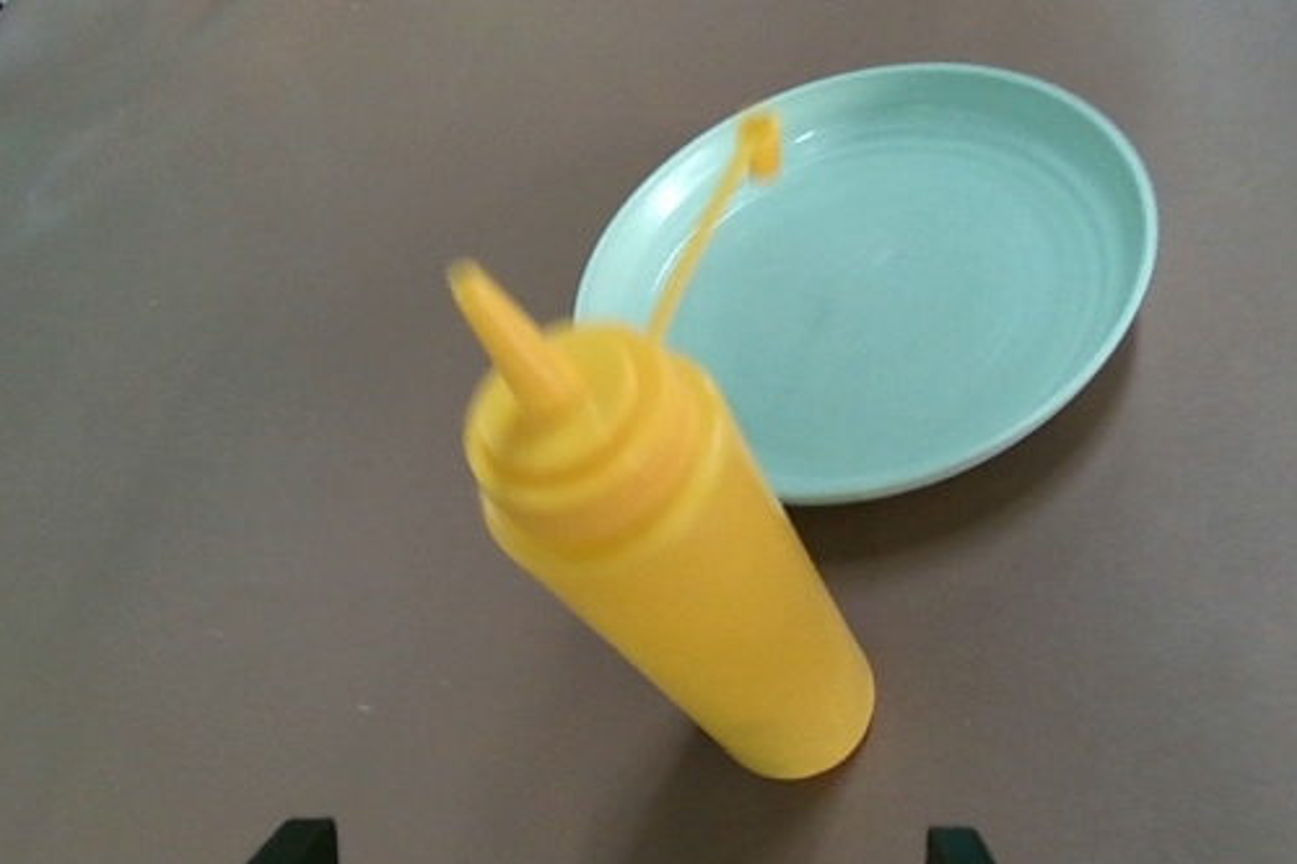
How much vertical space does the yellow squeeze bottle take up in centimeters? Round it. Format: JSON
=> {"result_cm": 16}
